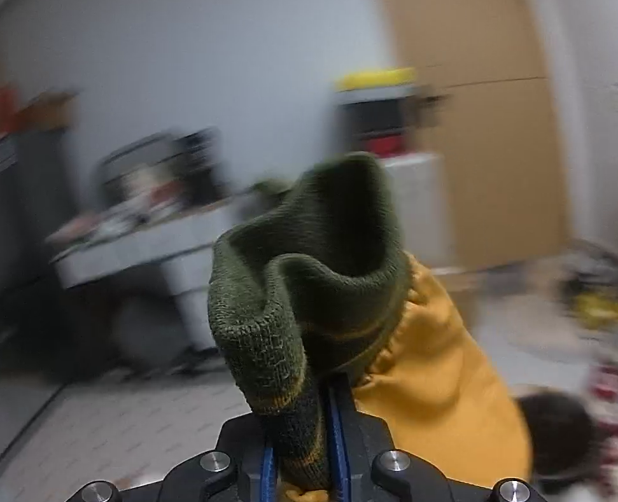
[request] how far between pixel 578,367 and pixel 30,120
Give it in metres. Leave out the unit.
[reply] 2.61
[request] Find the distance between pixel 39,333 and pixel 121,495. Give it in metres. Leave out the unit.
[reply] 2.09
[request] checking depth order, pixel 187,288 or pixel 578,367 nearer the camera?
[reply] pixel 578,367
